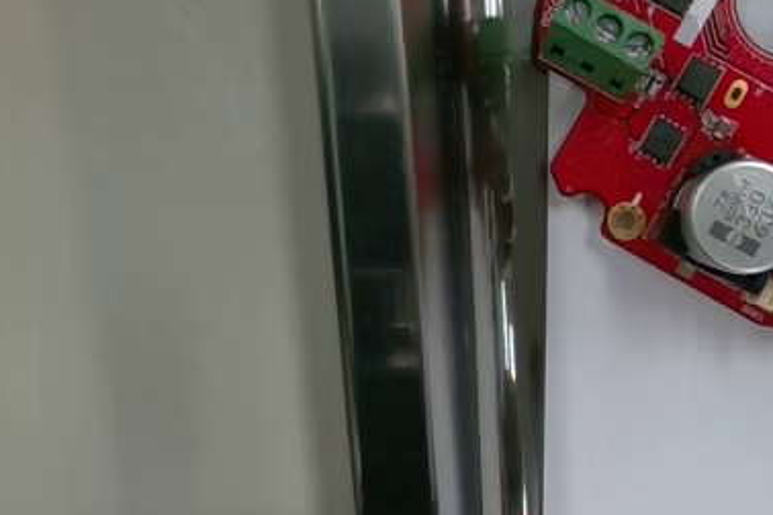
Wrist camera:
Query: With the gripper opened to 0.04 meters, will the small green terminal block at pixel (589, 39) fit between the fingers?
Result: Yes
